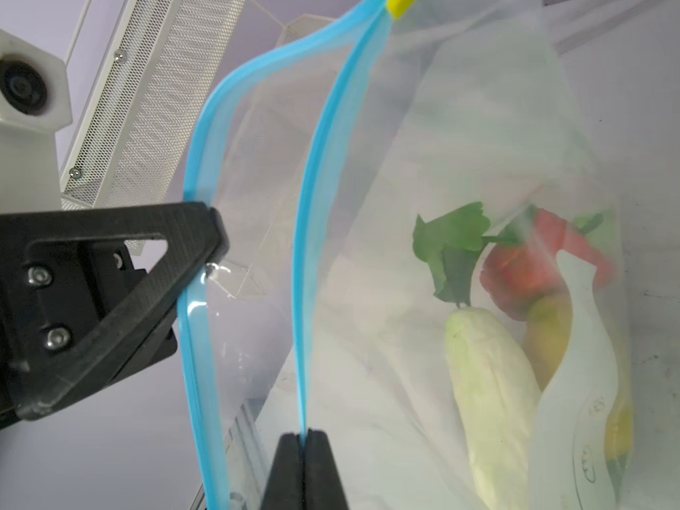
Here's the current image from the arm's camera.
Range to the spot at pixel column 226, row 8?
(A) 32 centimetres
(B) 15 centimetres
(C) 66 centimetres
(D) 140 centimetres
A

Who's farther from the camera here, the spot at pixel column 95, row 358 or the spot at pixel column 668, row 174?
(A) the spot at pixel column 668, row 174
(B) the spot at pixel column 95, row 358
A

How far off is the spot at pixel column 128, row 433 from whoever took this picture?
(A) 85 centimetres
(B) 55 centimetres
B

What distance is the spot at pixel column 602, row 147 from the camera at?
(A) 34 centimetres
(B) 52 centimetres
A

Range to the spot at pixel column 41, row 345?
(A) 17 centimetres
(B) 6 centimetres
(C) 10 centimetres
C

Estimate the camera's range to the spot at pixel column 548, row 12.
(A) 43 centimetres
(B) 190 centimetres
(C) 90 centimetres
A

